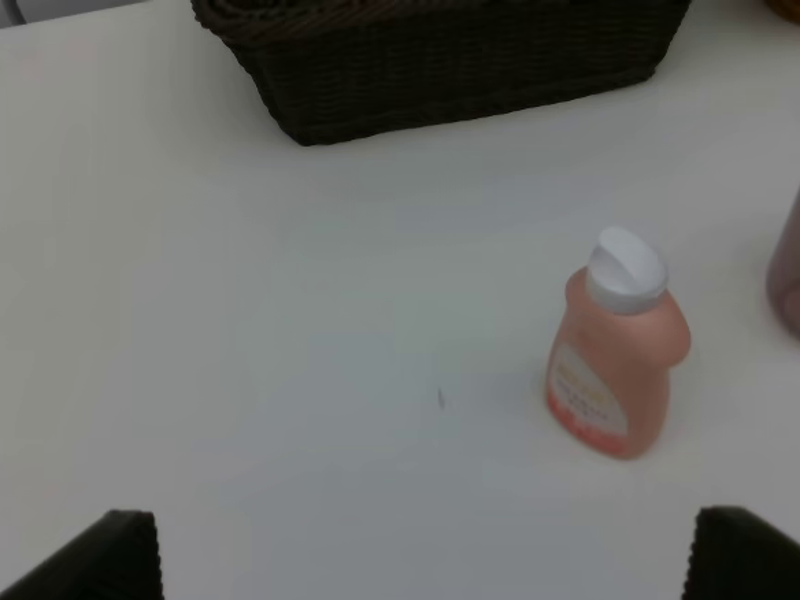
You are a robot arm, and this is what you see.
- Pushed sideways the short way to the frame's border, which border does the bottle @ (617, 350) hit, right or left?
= right
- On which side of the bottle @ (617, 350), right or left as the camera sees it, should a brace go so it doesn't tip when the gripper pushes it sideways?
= right
